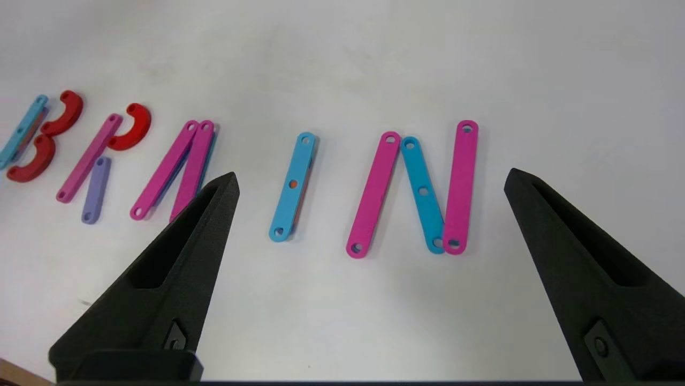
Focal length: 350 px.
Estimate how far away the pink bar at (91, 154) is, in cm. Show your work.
Physical span ~ 12.7 cm
Endpoints: (60, 202), (118, 114)
Span in the image = sqrt((118 - 60)**2 + (202 - 114)**2) = 105 px
Distance from the camera = focal length * physical span / span in the image = 350 * 12.7 / 105 = 42.3 cm
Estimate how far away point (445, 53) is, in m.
0.38
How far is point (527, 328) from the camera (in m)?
0.26
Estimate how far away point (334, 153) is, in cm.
36.1
